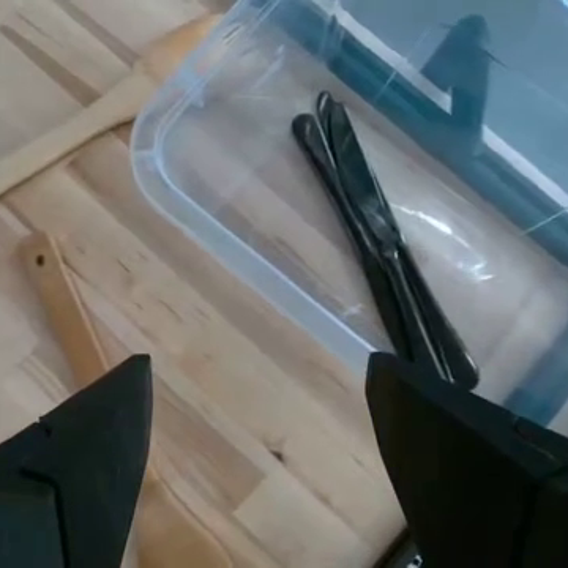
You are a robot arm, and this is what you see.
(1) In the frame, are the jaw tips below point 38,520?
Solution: No.
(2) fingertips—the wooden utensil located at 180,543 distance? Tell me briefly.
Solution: Measured at the fingertips, my distance to the wooden utensil located at 180,543 is 25.9cm.
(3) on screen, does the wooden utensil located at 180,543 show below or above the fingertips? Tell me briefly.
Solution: The wooden utensil located at 180,543 appears below the fingertips in the camera image.
